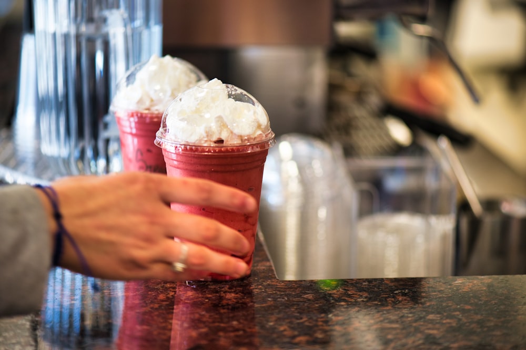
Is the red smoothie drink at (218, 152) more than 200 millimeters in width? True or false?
false

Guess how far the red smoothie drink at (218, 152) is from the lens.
823 millimeters

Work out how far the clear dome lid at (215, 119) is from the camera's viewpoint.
834 millimeters

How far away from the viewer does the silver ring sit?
739 millimeters

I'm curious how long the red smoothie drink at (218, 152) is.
158 millimeters

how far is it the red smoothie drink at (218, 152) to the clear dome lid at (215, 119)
30 millimeters

